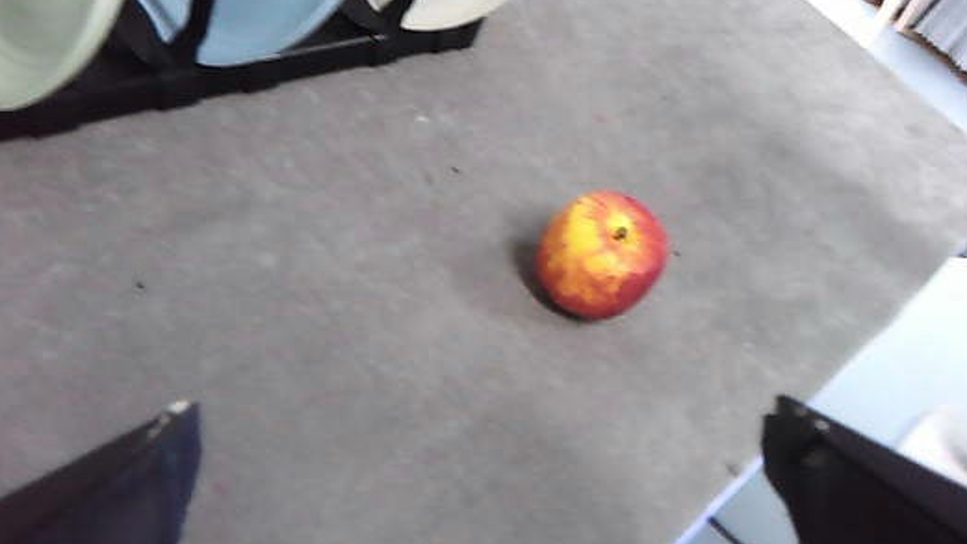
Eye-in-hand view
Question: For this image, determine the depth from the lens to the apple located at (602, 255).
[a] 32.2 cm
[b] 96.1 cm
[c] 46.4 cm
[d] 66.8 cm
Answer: c

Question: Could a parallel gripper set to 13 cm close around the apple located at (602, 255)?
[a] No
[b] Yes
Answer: b

